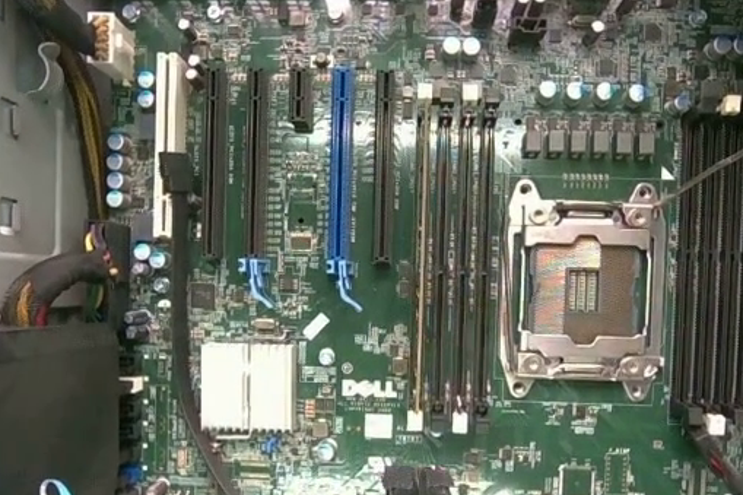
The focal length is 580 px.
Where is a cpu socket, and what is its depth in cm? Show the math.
Pixel: (583, 270)
Edges: (579, 378), (585, 201)
Apparent size = √((585 − 579)² + (378 − 201)²) = 177 px
Physical size ≈ 8.3 cm
Depth = focal length × physical size / apparent size = 580 × 8.3 / 177 = 27.2 cm
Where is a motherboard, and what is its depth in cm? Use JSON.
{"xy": [459, 272], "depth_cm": 27.4}
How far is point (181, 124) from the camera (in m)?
0.274
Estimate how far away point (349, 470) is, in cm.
28.1
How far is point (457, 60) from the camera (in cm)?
27.4
